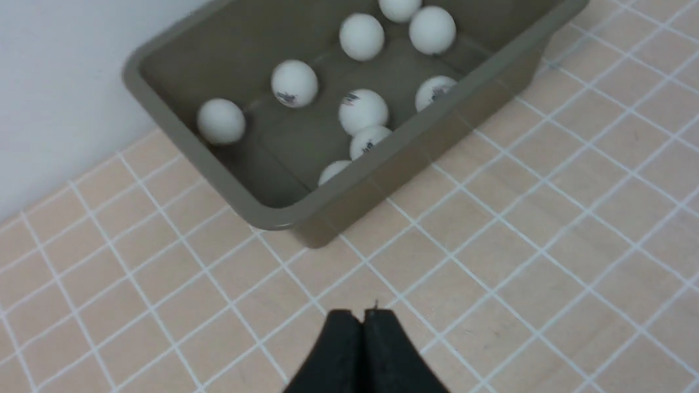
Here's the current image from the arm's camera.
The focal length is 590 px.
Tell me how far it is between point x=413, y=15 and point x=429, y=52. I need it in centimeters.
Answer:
Just about 4.3 cm.
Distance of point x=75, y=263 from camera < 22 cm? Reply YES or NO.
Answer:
NO
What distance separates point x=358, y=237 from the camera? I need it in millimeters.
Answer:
I'd estimate 441 mm.
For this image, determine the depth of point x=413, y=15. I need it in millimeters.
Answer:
It's 540 mm away.
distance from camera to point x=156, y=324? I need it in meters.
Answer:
Its depth is about 0.426 m.
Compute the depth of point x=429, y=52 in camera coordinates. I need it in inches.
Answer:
Its depth is about 20.6 in.
